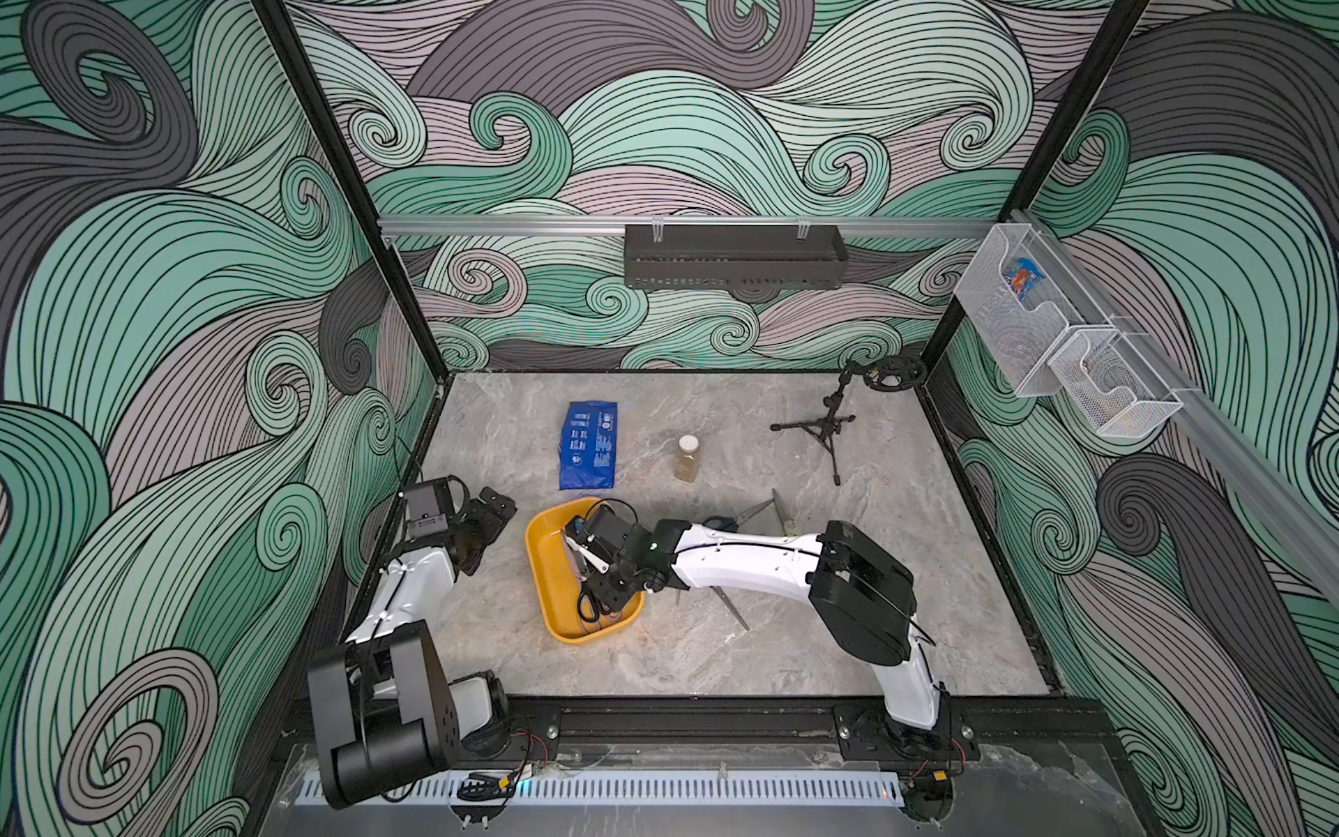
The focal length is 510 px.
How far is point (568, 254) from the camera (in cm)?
104.8
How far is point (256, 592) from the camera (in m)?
0.707
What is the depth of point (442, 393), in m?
1.234
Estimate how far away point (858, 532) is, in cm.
51.7
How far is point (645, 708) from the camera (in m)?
0.775
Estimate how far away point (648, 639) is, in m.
0.841
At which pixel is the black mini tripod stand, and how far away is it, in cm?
(884, 373), 88.2 cm
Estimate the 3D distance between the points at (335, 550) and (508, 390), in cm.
48.1
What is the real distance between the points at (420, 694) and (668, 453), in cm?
71.3
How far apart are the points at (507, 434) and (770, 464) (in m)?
0.577
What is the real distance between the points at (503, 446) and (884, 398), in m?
0.876
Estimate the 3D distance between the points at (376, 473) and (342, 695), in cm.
67.9
